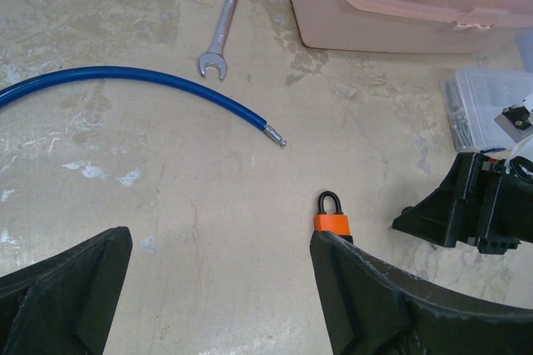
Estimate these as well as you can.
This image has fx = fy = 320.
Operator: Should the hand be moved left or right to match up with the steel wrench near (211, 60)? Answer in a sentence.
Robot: With the gripper as reference, the steel wrench near (211, 60) sits to the left.
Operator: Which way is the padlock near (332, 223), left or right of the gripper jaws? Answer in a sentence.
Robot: To reach the padlock near (332, 223), the hand has to go right.
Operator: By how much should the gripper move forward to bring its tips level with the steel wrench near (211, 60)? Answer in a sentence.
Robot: To be level with the steel wrench near (211, 60), the gripper must still advance 28 centimeters.
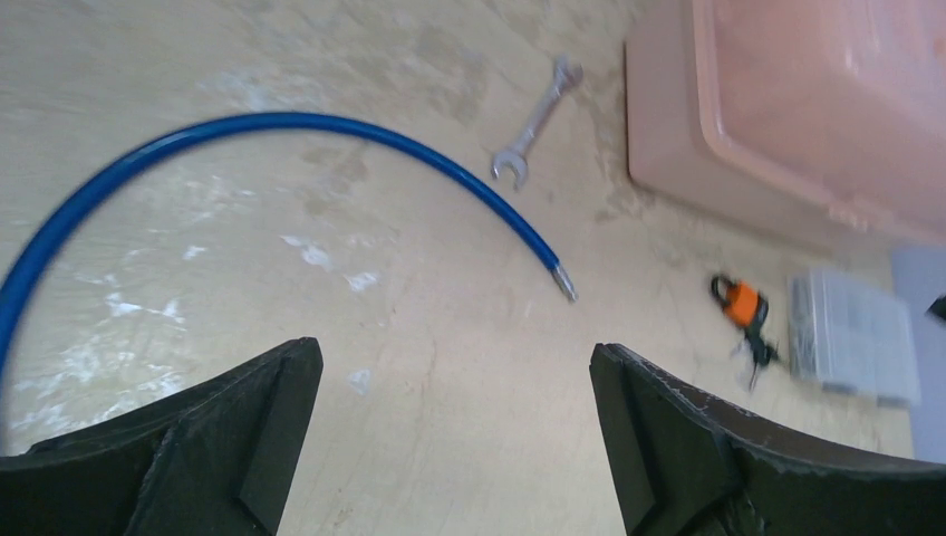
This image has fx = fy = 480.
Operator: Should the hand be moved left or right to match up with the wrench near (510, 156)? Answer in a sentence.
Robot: With the gripper as reference, the wrench near (510, 156) sits to the right.
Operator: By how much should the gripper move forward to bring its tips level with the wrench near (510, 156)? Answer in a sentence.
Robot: To be level with the wrench near (510, 156), the gripper must still advance 28 centimeters.
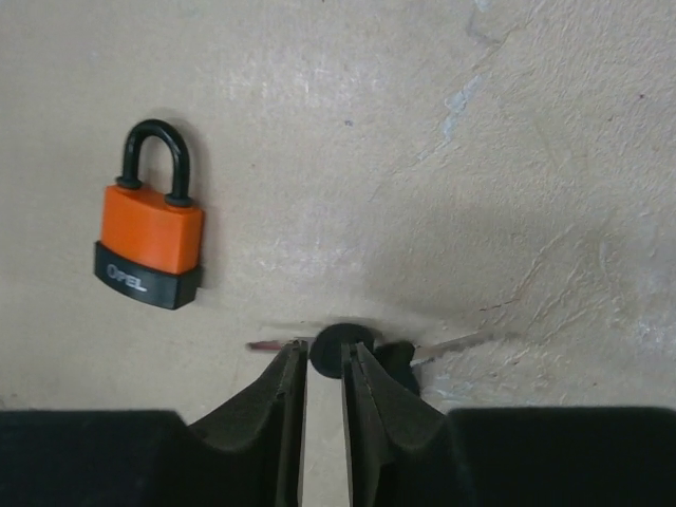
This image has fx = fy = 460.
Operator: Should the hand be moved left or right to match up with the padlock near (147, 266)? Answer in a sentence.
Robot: With the gripper as reference, the padlock near (147, 266) sits to the left.
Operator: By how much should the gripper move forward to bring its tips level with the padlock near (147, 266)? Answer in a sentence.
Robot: To be level with the padlock near (147, 266), the gripper must still advance 4 centimeters.
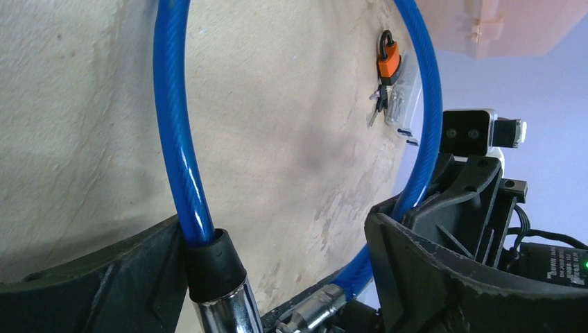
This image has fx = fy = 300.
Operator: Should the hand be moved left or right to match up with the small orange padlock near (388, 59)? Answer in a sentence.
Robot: With the gripper as reference, the small orange padlock near (388, 59) sits to the right.
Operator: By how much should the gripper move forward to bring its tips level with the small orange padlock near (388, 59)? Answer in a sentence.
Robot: To be level with the small orange padlock near (388, 59), the gripper must still advance 29 centimeters.
